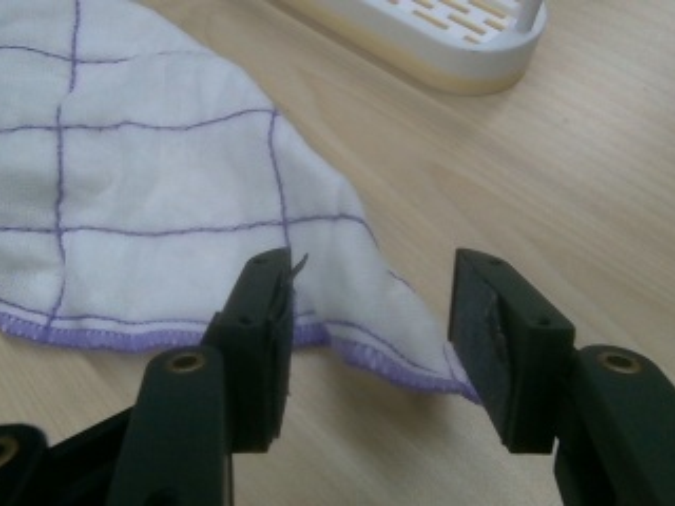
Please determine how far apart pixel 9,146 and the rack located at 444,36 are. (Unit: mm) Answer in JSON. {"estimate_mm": 183}
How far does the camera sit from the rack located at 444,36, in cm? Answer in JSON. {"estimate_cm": 20.7}
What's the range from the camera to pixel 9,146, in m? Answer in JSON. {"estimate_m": 0.165}
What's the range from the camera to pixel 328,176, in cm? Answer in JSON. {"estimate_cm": 15.9}
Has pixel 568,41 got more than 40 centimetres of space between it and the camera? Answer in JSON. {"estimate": false}
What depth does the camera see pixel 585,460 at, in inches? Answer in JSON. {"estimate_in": 2.5}
